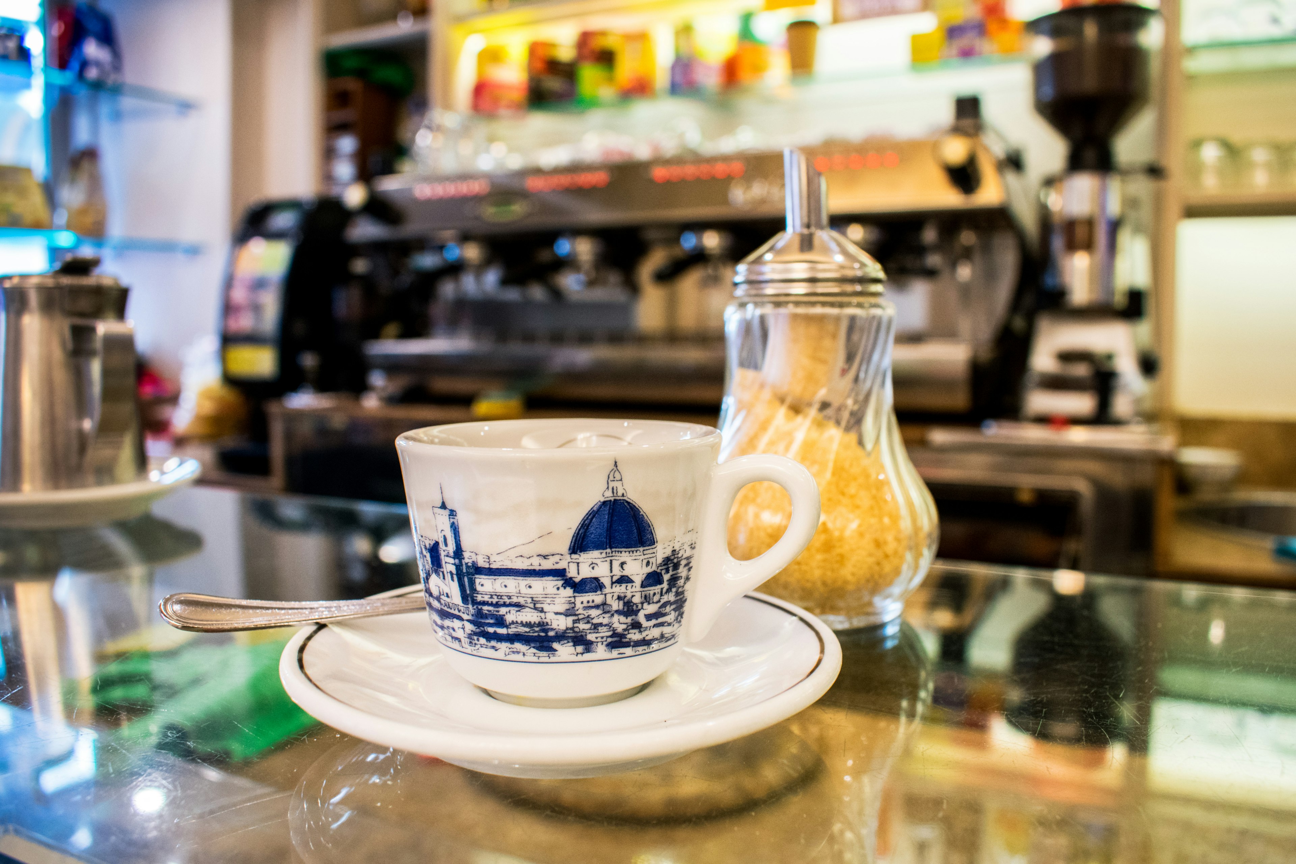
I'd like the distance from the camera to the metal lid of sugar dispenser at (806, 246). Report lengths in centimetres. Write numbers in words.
forty-two centimetres
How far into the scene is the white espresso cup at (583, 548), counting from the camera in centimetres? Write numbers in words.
thirty-two centimetres
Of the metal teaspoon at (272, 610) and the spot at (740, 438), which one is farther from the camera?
the spot at (740, 438)
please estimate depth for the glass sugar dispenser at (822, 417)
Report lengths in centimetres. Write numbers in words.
forty-three centimetres
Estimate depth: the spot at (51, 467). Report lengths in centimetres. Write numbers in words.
fifty-six centimetres
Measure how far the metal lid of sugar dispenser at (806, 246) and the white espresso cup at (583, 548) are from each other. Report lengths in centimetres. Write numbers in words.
fifteen centimetres
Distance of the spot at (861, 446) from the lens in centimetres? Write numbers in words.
forty-three centimetres
